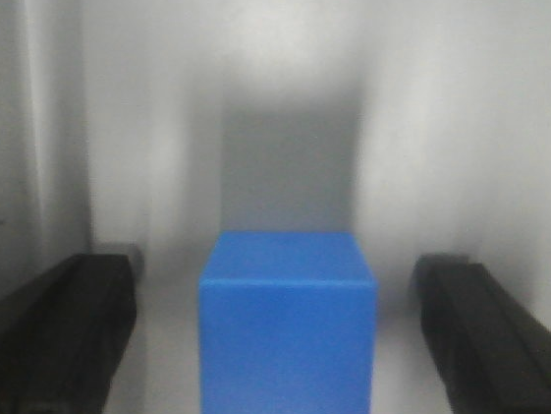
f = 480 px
| pixel (238, 186) depth from viewpoint | 12.0 centimeters |
| 3D distance between pixel (156, 163) and pixel (202, 368) | 5.1 centimeters |
| pixel (202, 368) depth | 9.3 centimeters |
